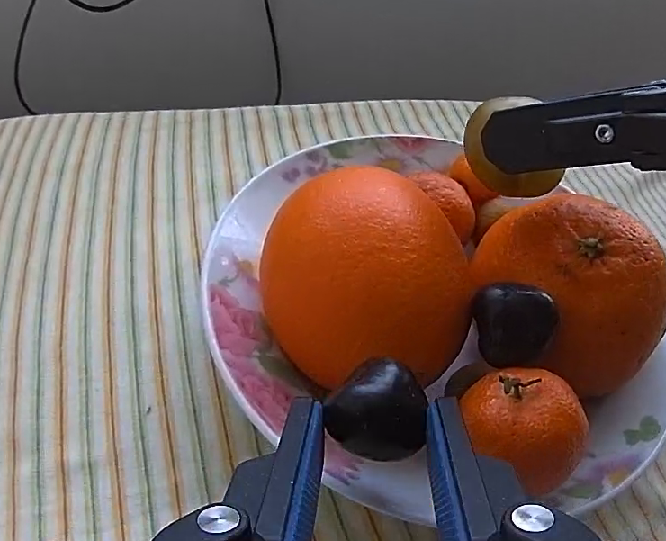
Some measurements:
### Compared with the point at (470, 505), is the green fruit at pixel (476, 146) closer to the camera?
no

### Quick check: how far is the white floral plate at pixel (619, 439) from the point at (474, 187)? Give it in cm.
11.5 cm

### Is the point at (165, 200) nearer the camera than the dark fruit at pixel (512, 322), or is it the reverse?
the dark fruit at pixel (512, 322)

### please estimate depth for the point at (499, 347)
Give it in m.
0.146 m

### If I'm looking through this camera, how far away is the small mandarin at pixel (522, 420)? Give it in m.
0.127 m

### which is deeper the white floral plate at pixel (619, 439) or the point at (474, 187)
the point at (474, 187)

